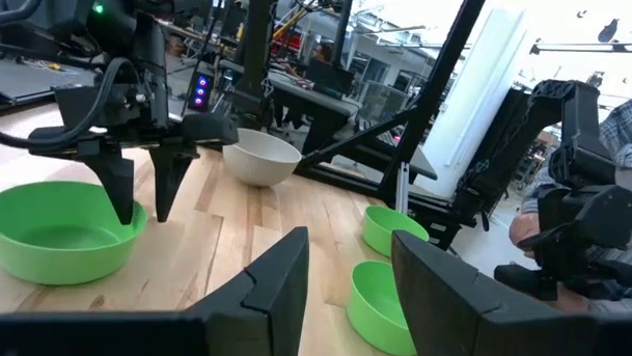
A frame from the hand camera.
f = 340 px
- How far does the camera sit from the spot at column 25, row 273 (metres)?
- 0.271 metres
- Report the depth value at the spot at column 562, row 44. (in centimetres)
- 302.9 centimetres
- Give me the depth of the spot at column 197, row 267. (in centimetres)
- 37.4 centimetres
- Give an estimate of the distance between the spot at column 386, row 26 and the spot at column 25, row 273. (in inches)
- 173.2 inches
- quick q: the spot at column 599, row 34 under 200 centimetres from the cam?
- no
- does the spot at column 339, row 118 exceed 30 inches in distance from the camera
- yes
